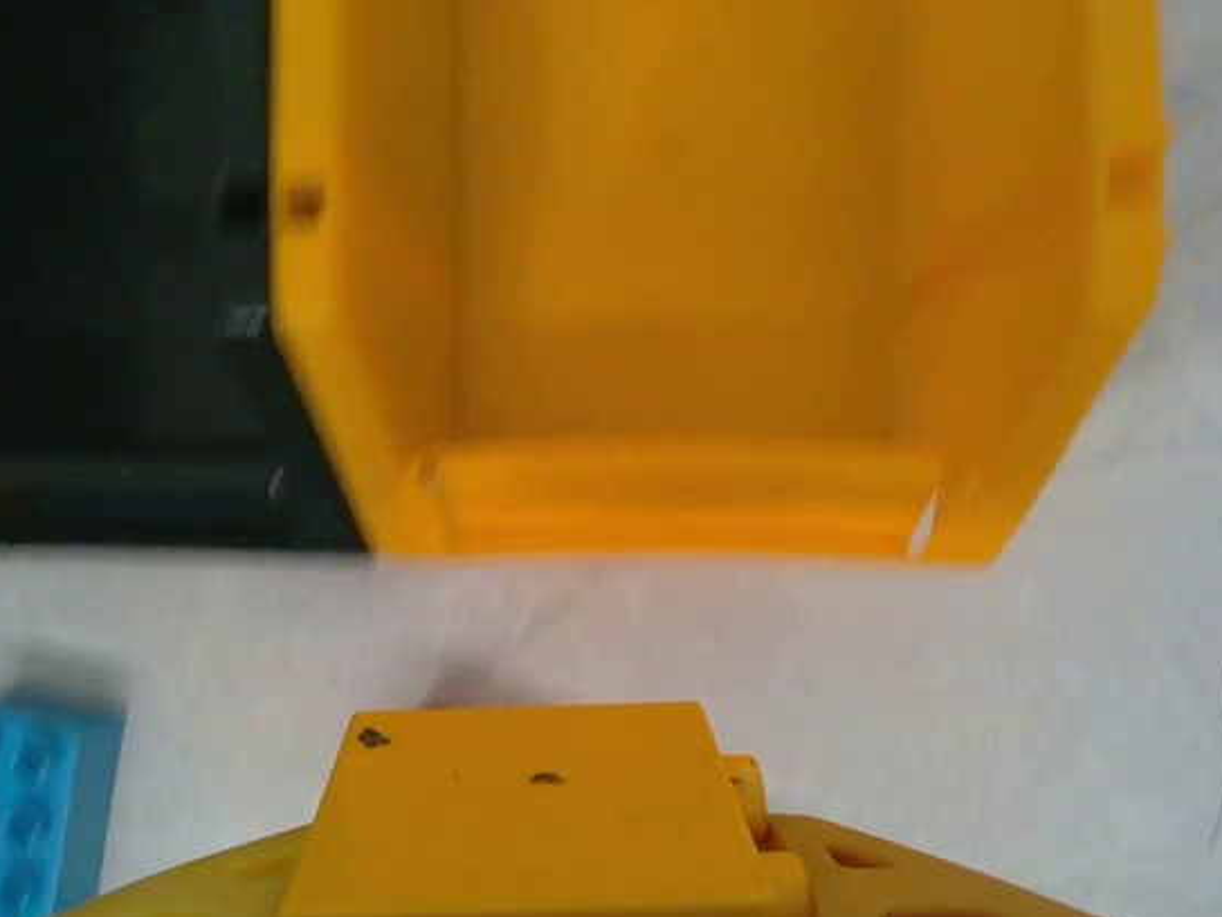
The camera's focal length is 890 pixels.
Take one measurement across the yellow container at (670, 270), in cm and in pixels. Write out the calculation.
Physical size ≈ 12.2 cm
Edge pixels: (275, 277), (1157, 277)
Size in the image = 1157 - 275 = 882 px
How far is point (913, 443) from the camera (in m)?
0.186
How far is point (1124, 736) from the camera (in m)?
0.194
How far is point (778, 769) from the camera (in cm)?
20.3
